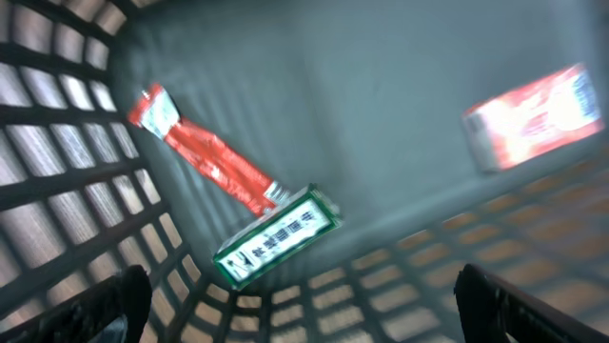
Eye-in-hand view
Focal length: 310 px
How much further along its pointing direction must the tool tip go to reach the level of the barcode label seen at (305,220)? Give it in centimetres. Return JSON.
Answer: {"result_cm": 11.0}
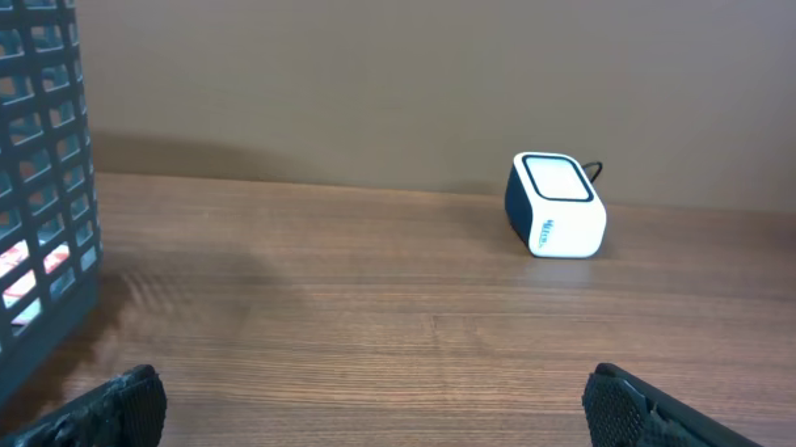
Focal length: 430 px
How much further along its pointing direction must the tool tip go to reach the level of the basket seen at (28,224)? Give it in centimetres. Return JSON.
Answer: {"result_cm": 16.8}
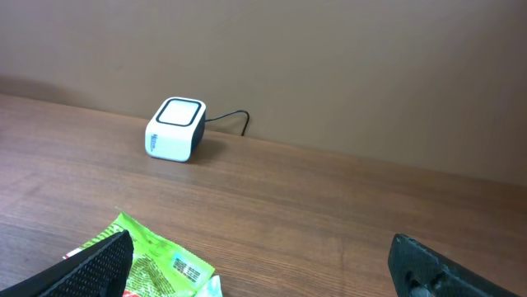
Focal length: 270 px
How much further along its pointing direction must the tool tip go to reach the level of the barcode label seen at (182,266)? Give it in centimetres. Return JSON.
Answer: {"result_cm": 11.9}
